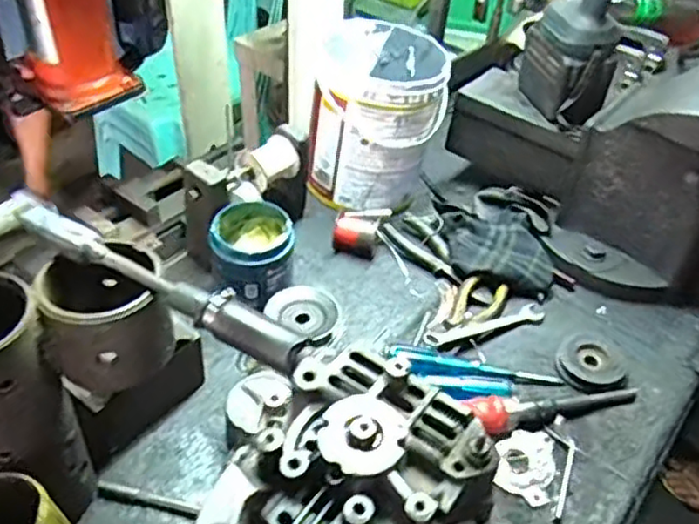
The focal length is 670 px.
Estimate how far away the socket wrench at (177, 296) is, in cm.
47.6
